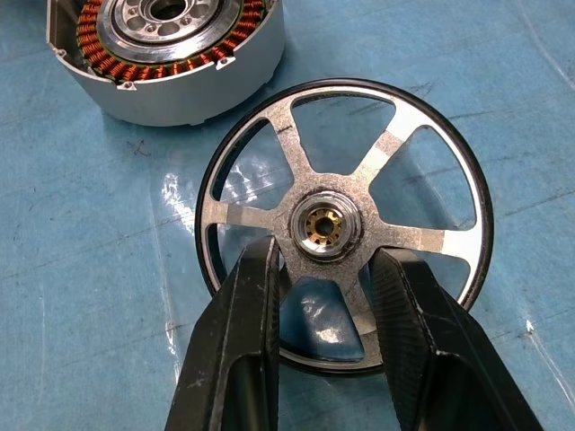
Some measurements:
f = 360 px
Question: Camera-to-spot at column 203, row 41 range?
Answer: 13.4 centimetres from the camera.

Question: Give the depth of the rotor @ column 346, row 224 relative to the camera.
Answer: Maybe 9.3 centimetres.

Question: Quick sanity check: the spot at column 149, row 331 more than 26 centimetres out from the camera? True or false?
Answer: False

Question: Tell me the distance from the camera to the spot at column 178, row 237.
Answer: About 13.4 centimetres from the camera.

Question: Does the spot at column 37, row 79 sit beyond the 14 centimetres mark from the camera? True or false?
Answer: True

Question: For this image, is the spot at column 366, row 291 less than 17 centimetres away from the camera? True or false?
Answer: True

